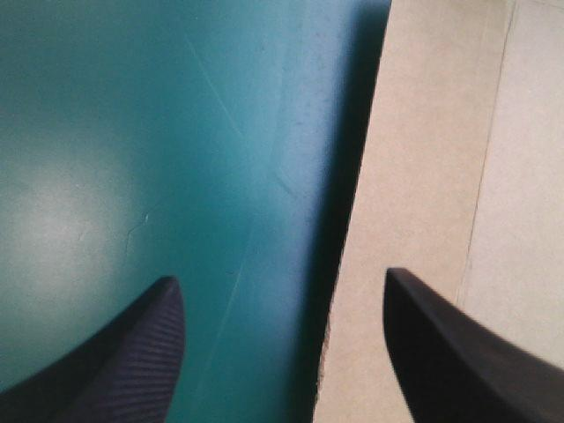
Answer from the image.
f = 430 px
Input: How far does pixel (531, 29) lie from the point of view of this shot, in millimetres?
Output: 285mm
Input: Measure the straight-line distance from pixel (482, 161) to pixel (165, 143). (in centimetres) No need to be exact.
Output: 20cm
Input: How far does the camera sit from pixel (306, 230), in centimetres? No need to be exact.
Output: 27cm
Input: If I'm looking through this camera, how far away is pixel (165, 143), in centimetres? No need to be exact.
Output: 26cm
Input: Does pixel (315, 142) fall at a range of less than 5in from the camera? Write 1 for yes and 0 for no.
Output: 0
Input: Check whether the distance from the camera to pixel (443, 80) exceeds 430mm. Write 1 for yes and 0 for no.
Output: 0
